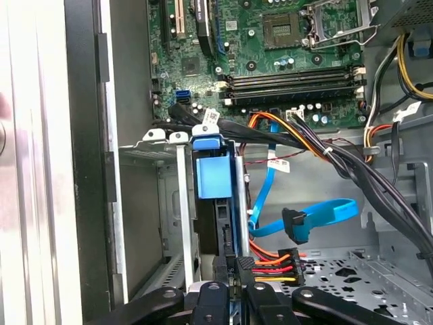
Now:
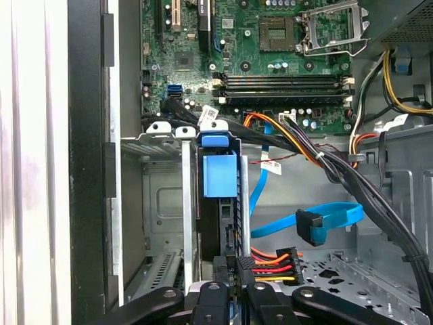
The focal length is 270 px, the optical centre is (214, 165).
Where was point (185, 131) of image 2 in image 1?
[178, 136]
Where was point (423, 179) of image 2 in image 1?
out of view
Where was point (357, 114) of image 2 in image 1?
[371, 104]
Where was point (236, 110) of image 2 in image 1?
[243, 111]
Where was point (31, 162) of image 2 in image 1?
[59, 172]
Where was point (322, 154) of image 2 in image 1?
[330, 149]
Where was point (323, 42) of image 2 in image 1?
[331, 33]
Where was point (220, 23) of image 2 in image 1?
[224, 26]
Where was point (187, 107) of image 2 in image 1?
[195, 111]
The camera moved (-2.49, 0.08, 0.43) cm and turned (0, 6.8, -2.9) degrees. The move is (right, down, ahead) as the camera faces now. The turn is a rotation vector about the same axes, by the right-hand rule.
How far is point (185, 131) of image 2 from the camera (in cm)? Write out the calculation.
Same point in image 1: (178, 136)
Lens distortion: small
Without the rotation = (178, 136) rotated by (0, -6.8, 2.9) degrees = (146, 133)
Parallax in x = 146 - 185 = -39 px
Pixels from centre = 146 - 214 = -68 px
Depth = (focal length * move right - pixels from centre * move ahead) / parallax = (270 * (-2.49) - (-68) * 0.43) / (-39) = (-672.3 - (-29.24)) / (-39) = -643.06 / (-39) = 16.5 cm
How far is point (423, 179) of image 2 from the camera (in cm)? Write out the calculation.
Same point in image 1: out of view, so can't triangulate
Estimated depth ~ 21.5 cm
